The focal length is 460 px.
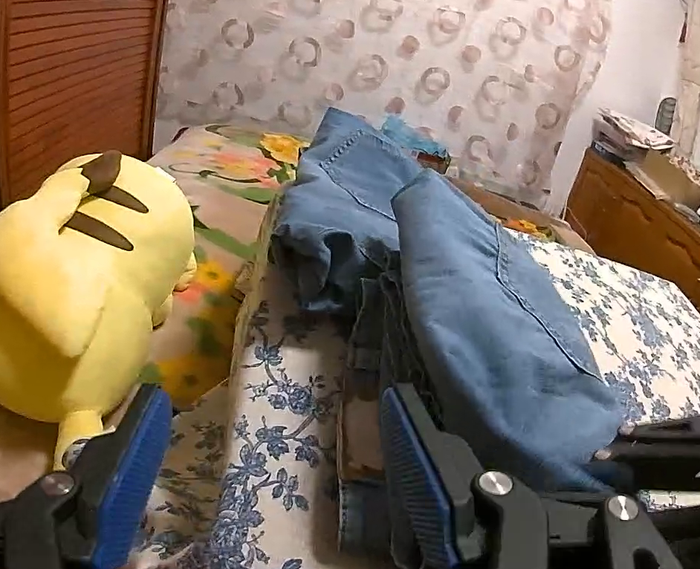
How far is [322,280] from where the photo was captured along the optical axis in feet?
0.956

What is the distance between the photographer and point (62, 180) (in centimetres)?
44.5

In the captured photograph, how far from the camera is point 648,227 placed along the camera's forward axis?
5.735 ft

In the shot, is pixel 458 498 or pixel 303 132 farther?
pixel 303 132

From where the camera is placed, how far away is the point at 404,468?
0.334 ft

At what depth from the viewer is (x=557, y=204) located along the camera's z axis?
2438mm

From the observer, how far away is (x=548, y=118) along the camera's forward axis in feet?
6.962

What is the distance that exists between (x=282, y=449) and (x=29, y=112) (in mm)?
699

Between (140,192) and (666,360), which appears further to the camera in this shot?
(140,192)

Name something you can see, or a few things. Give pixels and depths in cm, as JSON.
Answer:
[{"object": "blue denim pants", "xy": [476, 297], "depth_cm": 21.8}, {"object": "bed", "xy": [276, 527], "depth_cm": 19.6}, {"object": "yellow plush toy", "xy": [67, 290], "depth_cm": 37.6}, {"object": "wooden dresser", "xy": [646, 223], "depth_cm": 175.7}]

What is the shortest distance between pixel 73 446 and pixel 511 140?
92.24 inches

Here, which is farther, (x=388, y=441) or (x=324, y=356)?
(x=324, y=356)

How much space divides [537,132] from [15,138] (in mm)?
2289

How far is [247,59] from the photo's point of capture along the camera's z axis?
6.371 ft

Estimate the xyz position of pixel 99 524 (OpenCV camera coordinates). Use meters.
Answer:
(-0.042, 0.042, 0.062)

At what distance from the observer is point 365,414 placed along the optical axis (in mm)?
254

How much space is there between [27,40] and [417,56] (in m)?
1.854

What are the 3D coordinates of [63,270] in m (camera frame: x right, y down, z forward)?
(-0.279, -0.014, 0.385)
